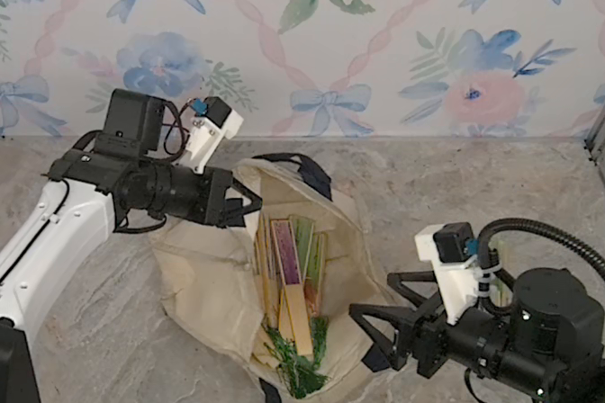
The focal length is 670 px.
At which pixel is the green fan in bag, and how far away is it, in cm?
(303, 373), 92.2 cm
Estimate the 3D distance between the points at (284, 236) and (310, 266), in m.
0.060
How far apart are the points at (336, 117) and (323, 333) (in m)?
0.457
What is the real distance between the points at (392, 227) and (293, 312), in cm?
26.3
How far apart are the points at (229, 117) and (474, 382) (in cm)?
51.6
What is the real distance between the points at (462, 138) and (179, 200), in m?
0.727
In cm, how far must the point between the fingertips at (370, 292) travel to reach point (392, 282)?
3.8
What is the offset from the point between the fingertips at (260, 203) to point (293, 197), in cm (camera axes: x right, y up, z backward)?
4.0, 0.8, 0.3
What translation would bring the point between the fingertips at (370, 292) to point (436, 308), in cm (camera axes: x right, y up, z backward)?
4.9, -0.5, 7.9
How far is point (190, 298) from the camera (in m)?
0.979
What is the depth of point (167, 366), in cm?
95.8
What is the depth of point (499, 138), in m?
1.270
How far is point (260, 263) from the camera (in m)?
1.004
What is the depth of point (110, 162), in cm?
66.4
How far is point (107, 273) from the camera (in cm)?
105.7
